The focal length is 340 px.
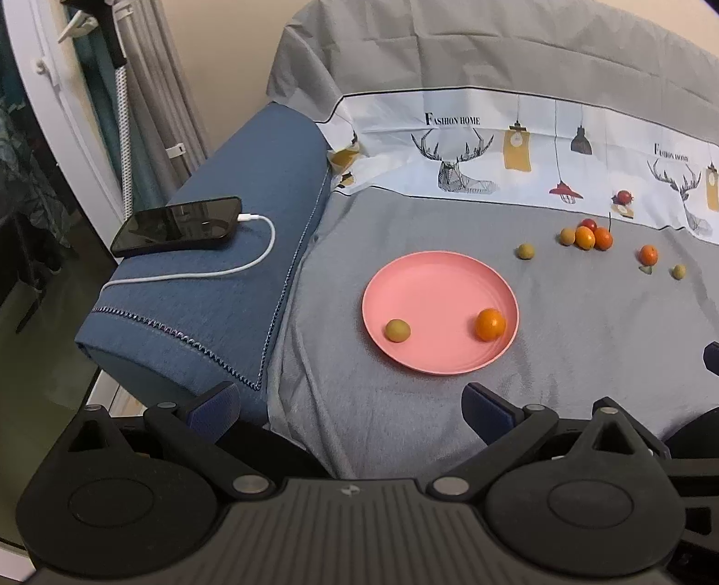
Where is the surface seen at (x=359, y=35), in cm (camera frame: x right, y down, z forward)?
(0.3, -54.5, 57.3)

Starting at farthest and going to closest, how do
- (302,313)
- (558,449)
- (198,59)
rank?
(198,59) > (302,313) > (558,449)

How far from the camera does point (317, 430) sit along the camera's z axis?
0.340 meters

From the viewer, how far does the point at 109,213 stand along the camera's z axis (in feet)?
2.864

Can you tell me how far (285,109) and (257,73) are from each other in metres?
0.330

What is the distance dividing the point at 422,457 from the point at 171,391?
0.839ft

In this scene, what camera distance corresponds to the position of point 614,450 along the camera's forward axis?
69 millimetres

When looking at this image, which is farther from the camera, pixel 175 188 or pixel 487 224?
pixel 175 188

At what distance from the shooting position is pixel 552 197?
23.25 inches

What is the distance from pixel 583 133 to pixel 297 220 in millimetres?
674

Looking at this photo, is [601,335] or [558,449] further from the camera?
[601,335]

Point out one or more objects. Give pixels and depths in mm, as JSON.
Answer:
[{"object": "blue armrest", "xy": [215, 289], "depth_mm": 316}, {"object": "pink plate", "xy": [436, 289], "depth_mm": 458}, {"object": "black phone", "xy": [179, 224], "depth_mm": 345}]

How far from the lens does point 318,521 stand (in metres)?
0.049

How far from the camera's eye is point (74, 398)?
78.1 centimetres

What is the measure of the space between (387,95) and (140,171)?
0.627 meters

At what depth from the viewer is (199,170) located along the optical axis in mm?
466

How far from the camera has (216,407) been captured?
11.3 cm

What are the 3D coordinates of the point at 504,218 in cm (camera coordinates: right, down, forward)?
(26.0, -13.4, 56.3)
